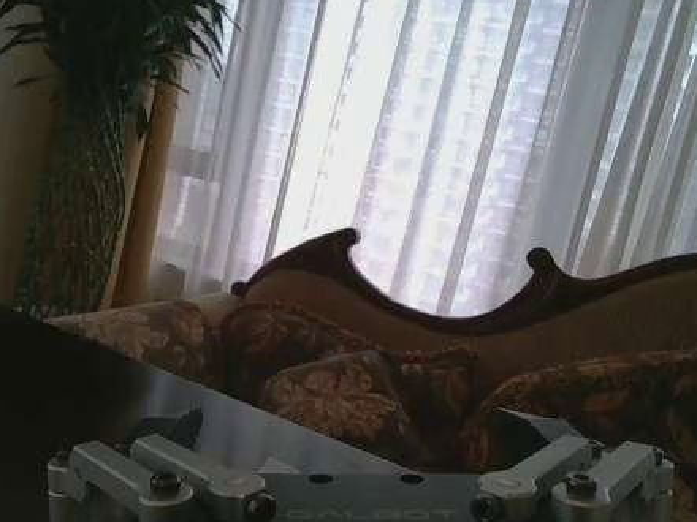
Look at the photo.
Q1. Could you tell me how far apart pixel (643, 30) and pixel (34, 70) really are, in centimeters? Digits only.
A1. 239.0

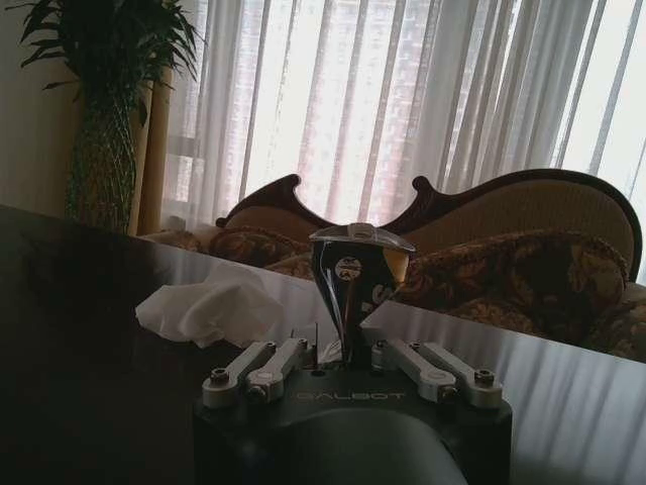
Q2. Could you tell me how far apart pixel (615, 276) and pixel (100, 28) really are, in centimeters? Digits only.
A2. 211.5

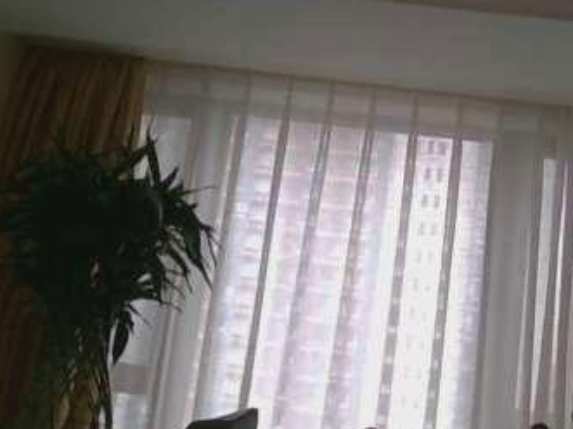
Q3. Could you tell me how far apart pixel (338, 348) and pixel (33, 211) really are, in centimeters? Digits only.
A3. 125.5

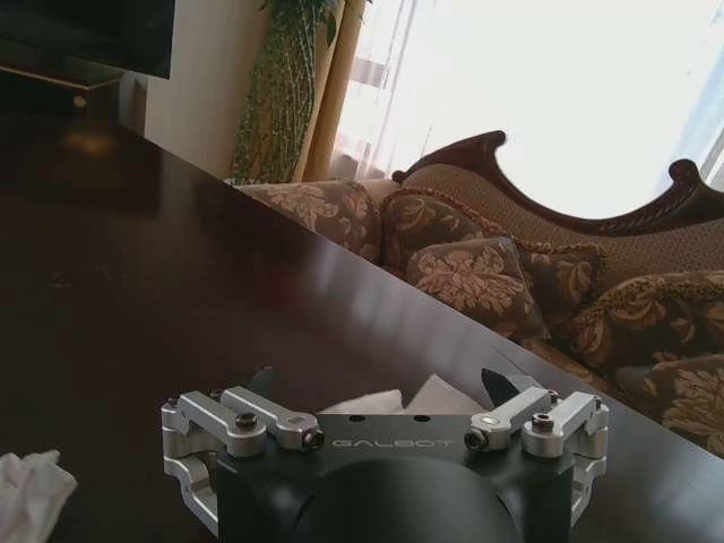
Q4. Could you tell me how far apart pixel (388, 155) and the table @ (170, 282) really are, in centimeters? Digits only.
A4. 222.6

